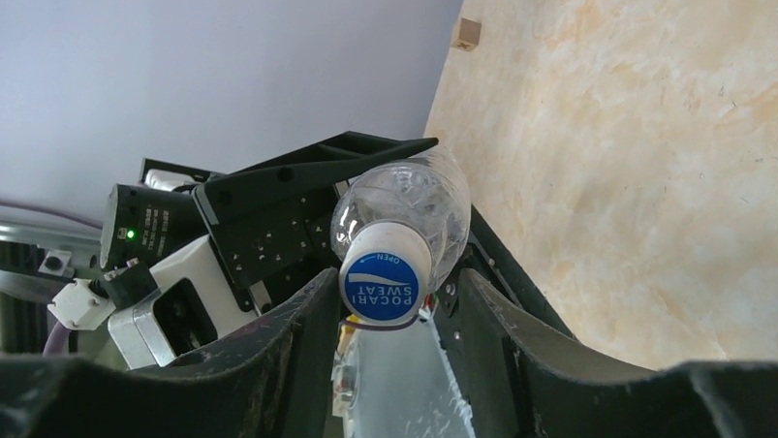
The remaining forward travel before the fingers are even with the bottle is 1.9 cm.
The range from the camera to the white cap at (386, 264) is 13.5 cm.
